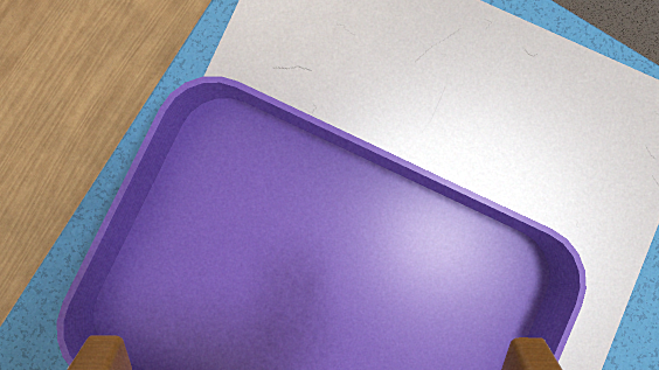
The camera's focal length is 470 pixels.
How far away does the spot at pixel <577, 306> sit from the point where this was shot in centimetres? Leave out the unit. 25.1
What's the range from the camera to the tray at <309, 266> in centimetres? Leave out the unit. 28.1
What is the distance between the spot at pixel <32, 265> and the tray at <309, 266>, measured point to point in centimetres? Leave out the unit. 91.7
What distance separates the spot at pixel <88, 162> from the camera in centimetres? Leave out the unit. 98.3
Depth of the spot at pixel <35, 347> from the viewer in centimetres? Leave out the unit. 27.8
Estimate the depth separation of the spot at pixel <32, 265> relative to the spot at pixel <284, 307>. In centimetres, please. Leave out the unit. 68.5
Check whether the distance from the camera to the spot at pixel <215, 91> exceeds 10 cm. Yes or no? Yes
Find the depth of the spot at pixel <356, 69>. In centimetres, please. Leave out the unit. 29.4
